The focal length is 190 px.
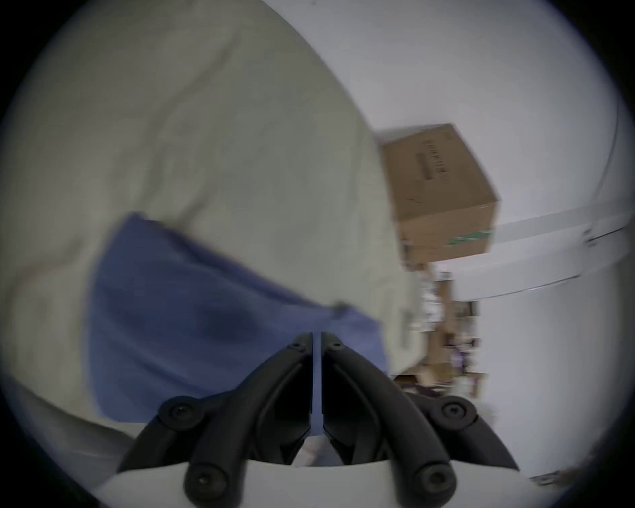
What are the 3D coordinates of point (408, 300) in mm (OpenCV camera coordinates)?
(364, 187, 696)

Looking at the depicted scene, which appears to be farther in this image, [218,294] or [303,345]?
[218,294]

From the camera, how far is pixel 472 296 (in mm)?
2068

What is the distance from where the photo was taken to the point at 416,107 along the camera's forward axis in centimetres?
77.1

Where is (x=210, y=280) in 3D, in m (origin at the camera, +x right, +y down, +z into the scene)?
(-0.089, 0.022, 0.142)

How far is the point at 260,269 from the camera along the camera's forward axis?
18.7cm

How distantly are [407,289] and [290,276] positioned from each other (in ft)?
2.090

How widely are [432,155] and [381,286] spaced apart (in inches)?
32.99

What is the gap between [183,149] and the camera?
0.133m

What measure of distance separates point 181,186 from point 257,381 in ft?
0.519

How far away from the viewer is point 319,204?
0.980 feet

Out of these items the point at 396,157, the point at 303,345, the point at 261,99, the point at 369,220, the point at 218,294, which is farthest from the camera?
the point at 396,157

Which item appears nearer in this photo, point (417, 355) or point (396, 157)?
point (417, 355)

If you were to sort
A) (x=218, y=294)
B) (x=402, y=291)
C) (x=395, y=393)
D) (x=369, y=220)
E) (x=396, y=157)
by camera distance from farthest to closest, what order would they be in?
(x=396, y=157), (x=402, y=291), (x=369, y=220), (x=218, y=294), (x=395, y=393)

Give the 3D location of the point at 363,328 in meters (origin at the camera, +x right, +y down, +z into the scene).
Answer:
(0.086, 0.140, 0.337)

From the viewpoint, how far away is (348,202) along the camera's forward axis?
1.292 feet

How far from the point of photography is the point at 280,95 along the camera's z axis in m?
0.270

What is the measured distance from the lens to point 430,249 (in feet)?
3.182

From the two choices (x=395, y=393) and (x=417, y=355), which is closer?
(x=395, y=393)

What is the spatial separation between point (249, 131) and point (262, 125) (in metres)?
0.033

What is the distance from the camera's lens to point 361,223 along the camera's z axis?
42.4 centimetres

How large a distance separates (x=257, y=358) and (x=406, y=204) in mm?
879

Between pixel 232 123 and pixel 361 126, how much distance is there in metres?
0.751
